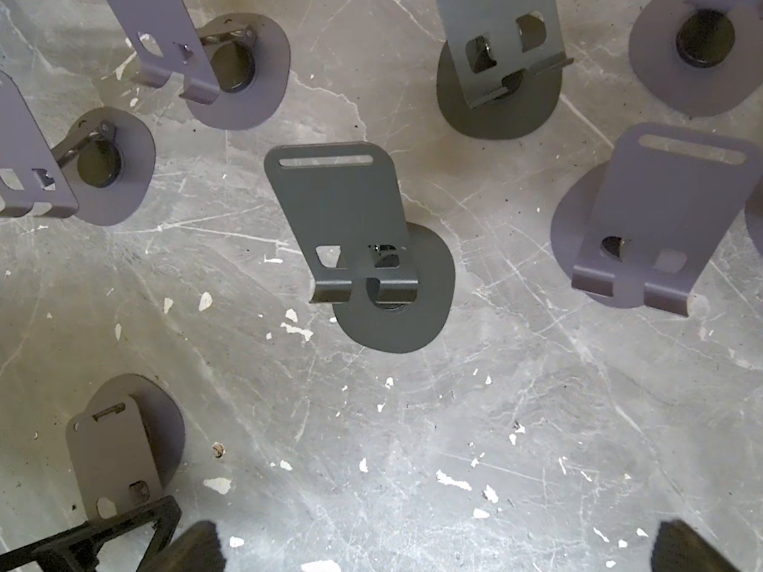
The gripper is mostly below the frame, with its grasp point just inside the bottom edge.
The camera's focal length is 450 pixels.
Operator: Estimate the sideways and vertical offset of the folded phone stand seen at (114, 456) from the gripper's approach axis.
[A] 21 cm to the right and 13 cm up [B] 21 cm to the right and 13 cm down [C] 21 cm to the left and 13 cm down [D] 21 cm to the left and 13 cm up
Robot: C
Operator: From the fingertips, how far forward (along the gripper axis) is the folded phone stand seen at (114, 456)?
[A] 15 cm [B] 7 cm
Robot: A
